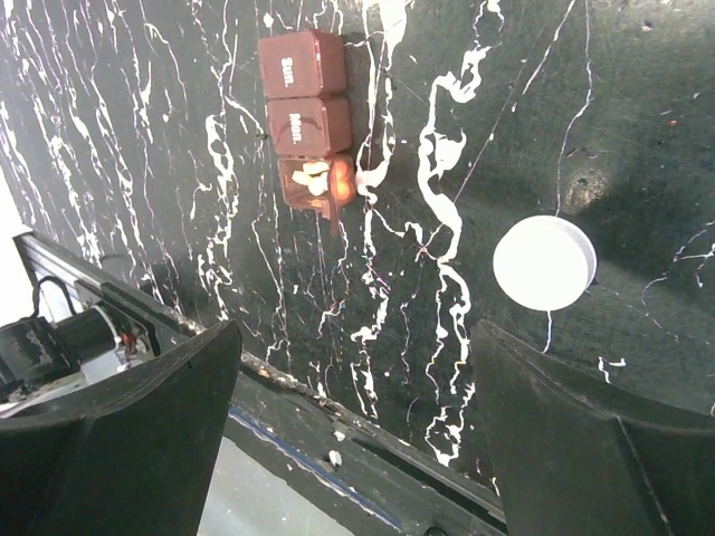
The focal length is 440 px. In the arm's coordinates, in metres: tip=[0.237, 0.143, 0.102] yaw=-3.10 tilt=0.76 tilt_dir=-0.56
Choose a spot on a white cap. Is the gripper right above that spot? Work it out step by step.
White cap: pixel (544, 257)
Spot straight below the gripper: (469, 247)
Offset right in the image ≈ 0.038 m
Offset up in the image ≈ 0.009 m, ignoring height (the point only appears below the landing spot because of the viewpoint)
Image right, in the arm's axes = (cos(yaw), sin(yaw)) = (cos(-3.10), sin(-3.10)) = (-0.999, -0.042)
Image up, in the arm's axes = (-sin(yaw), cos(yaw)) = (0.042, -0.999)
Move = offset right · image right + offset up · image up = 0.038 · (-0.999, -0.042) + 0.009 · (0.042, -0.999) = (-0.038, -0.011) m
New position = tip + move = (0.237, 0.143) + (-0.038, -0.011) = (0.199, 0.132) m
Distance to move = √((-0.038)² + (-0.011)²) = 0.040 m
Lined up (within 0.02 m)? 0.040 ≥ 0.02, so no
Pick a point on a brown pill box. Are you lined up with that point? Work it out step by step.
Brown pill box: pixel (302, 64)
Spot straight below the gripper: (469, 247)
Offset right in the image ≈ -0.081 m
Offset up in the image ≈ 0.080 m
Image right, in the arm's axes = (cos(yaw), sin(yaw)) = (cos(-3.10), sin(-3.10)) = (-0.999, -0.042)
Image up, in the arm's axes = (-sin(yaw), cos(yaw)) = (0.042, -0.999)
Move = offset right · image right + offset up · image up = -0.081 · (-0.999, -0.042) + 0.080 · (0.042, -0.999) = (0.084, -0.077) m
New position = tip + move = (0.237, 0.143) + (0.084, -0.077) = (0.321, 0.066) m
Distance to move = √(0.084² + (-0.077)²) = 0.114 m
Lined up (within 0.02 m)? 0.114 ≥ 0.02, so no
